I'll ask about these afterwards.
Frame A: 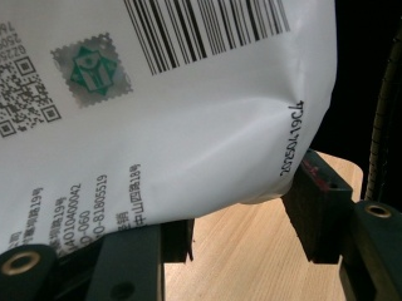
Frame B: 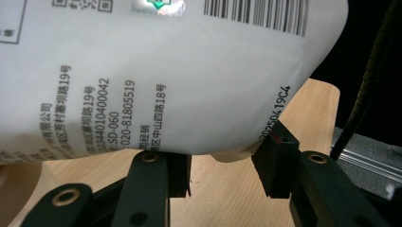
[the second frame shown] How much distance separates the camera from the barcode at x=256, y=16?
It's roughly 57 millimetres from the lens.

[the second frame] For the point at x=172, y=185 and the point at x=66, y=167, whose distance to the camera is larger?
Probably the point at x=66, y=167.

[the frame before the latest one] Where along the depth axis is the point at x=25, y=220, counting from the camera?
Close to 68 millimetres.

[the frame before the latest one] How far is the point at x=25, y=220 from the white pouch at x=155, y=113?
Around 41 millimetres, point to point.

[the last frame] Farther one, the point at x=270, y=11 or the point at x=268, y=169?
The point at x=268, y=169 is further.

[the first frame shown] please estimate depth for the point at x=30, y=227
That's 67 millimetres.

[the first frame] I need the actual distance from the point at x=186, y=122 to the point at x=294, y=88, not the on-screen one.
Roughly 27 millimetres in a straight line.

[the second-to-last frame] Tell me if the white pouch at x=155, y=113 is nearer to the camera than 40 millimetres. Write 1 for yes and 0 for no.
0

